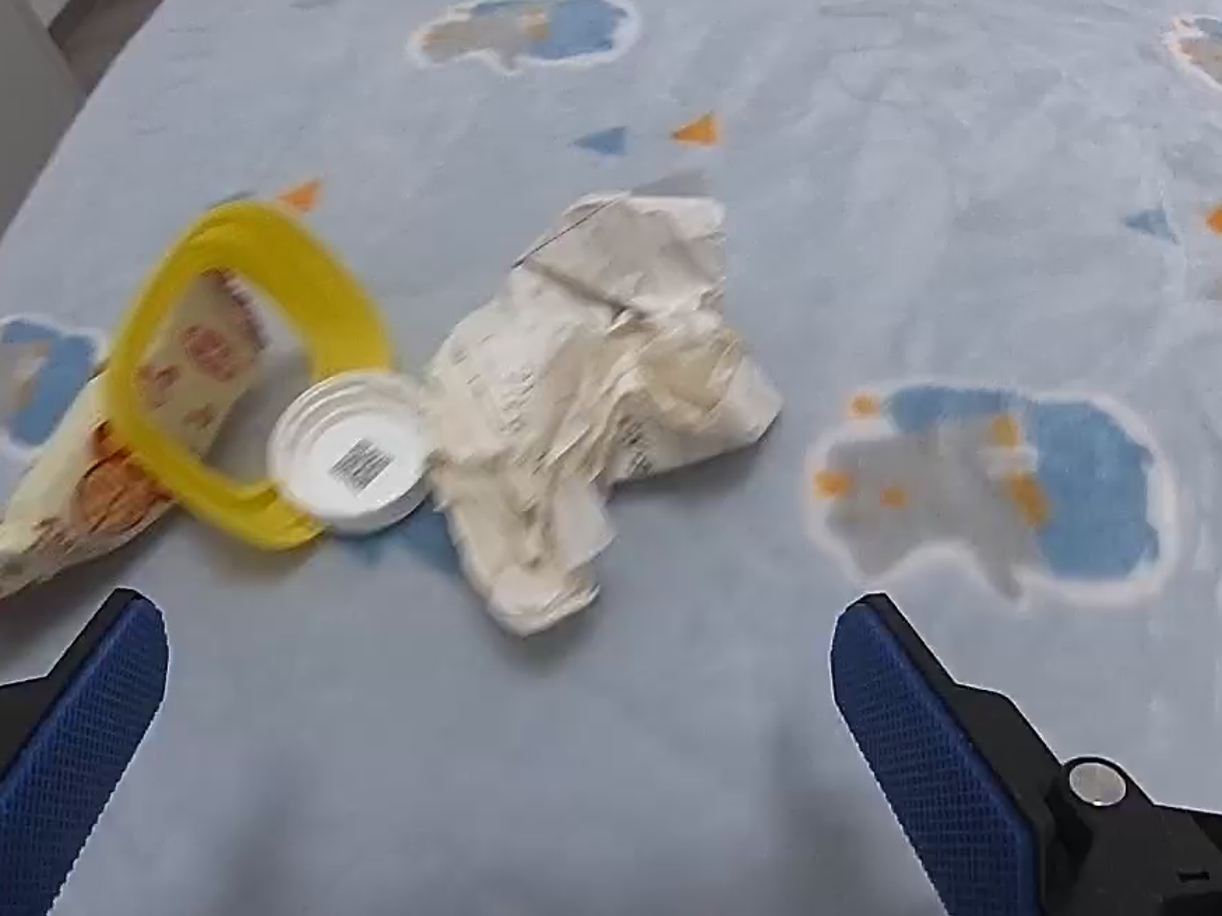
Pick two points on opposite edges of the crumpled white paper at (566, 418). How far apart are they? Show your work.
True size ~ 7.7 cm
Edge pixels: (450, 531), (722, 268)
Apparent size = sqrt((722 - 450)**2 + (531 - 268)**2) = 378 px
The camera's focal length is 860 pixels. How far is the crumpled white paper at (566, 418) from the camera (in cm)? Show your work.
Distance from the camera = focal length * true size / apparent size = 860 * 7.7 / 378 = 17.5 cm
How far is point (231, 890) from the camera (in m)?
0.151
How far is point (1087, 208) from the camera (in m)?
0.200
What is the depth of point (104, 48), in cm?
158.6
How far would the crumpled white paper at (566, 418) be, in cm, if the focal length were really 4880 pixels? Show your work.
Distance from the camera = focal length * true size / apparent size = 4880 * 7.7 / 378 = 99.4 cm
